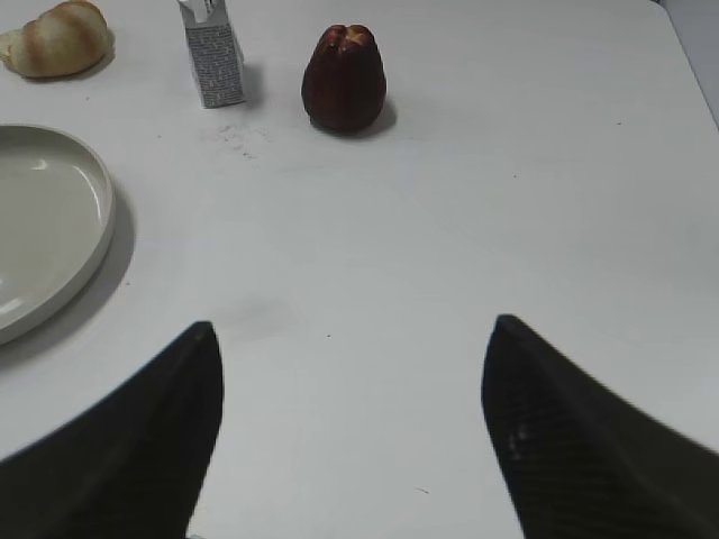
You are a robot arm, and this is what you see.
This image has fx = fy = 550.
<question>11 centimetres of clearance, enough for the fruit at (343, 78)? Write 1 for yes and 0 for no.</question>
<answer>1</answer>
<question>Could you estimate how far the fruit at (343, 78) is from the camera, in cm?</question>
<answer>47</answer>
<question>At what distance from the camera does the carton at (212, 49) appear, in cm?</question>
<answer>49</answer>
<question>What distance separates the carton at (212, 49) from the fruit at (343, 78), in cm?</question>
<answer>12</answer>
